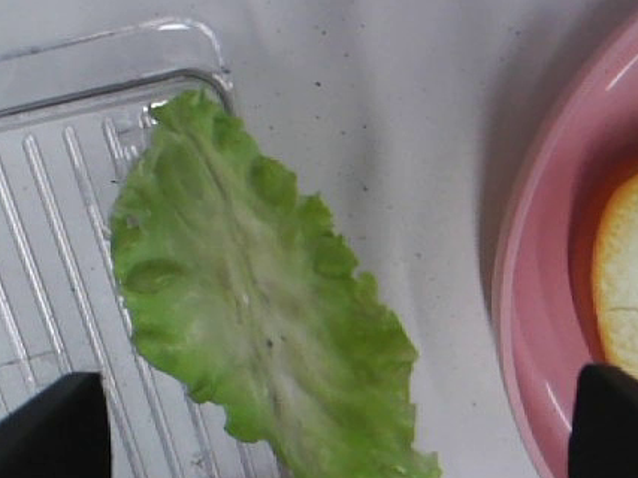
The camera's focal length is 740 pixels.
<question>How far from the camera would you say pixel (468, 392) is?
[A] 134 mm [B] 429 mm [C] 240 mm [D] 75 mm</question>
<answer>[C]</answer>
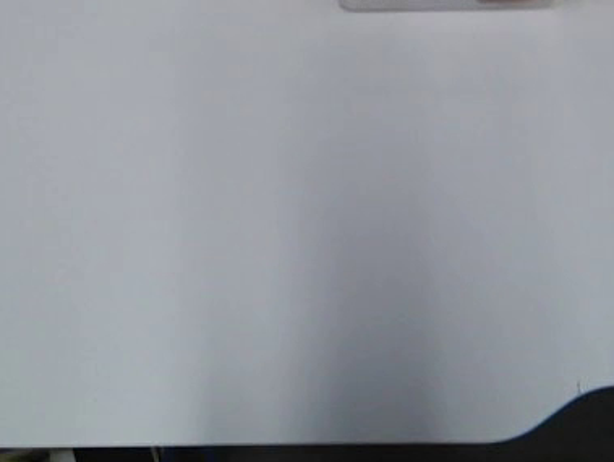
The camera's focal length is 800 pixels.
<question>How far from the camera would you say pixel (465, 15) is?
[A] 426 mm [B] 885 mm [C] 205 mm [D] 99 mm</question>
<answer>[A]</answer>
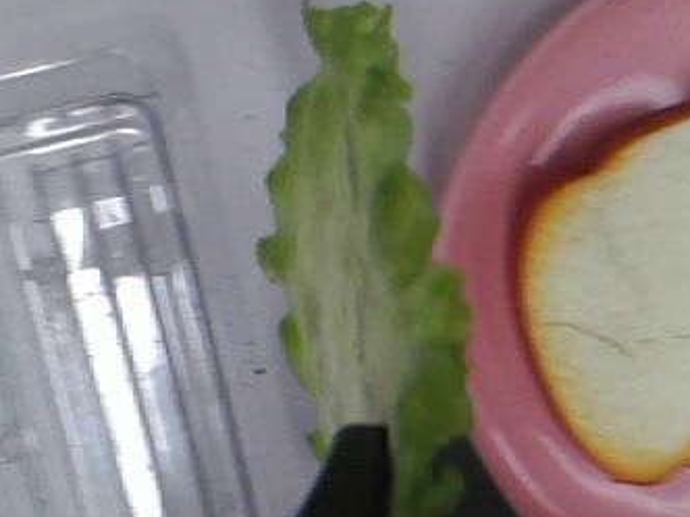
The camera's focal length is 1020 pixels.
<question>How far from the camera would you say pixel (661, 318) is?
[A] 292 mm [B] 197 mm</question>
<answer>[A]</answer>
